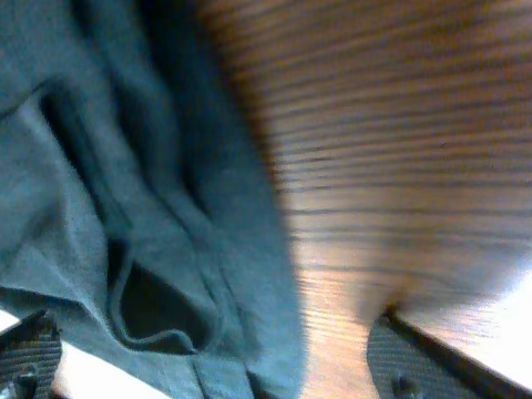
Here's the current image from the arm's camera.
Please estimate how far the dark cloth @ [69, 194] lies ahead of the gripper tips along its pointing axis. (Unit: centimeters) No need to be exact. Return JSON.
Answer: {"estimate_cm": 3}
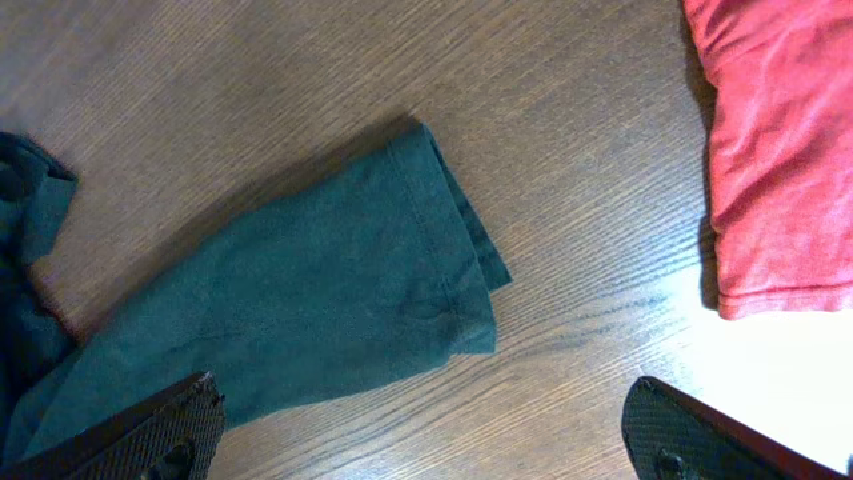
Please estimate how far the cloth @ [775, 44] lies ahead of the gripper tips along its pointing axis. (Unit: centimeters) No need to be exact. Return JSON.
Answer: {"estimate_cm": 16}
